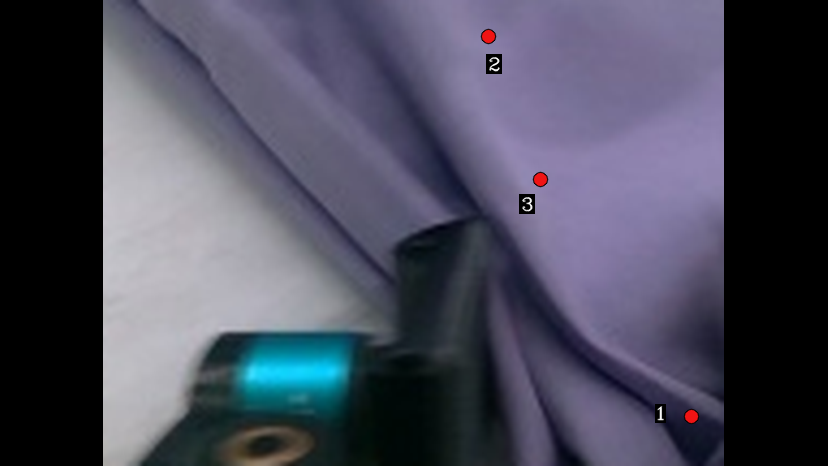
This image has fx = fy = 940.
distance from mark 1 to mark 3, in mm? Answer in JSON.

{"estimate_mm": 32}

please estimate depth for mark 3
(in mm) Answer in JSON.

{"estimate_mm": 107}

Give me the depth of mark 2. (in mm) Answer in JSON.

{"estimate_mm": 119}

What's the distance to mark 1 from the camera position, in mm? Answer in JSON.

{"estimate_mm": 92}

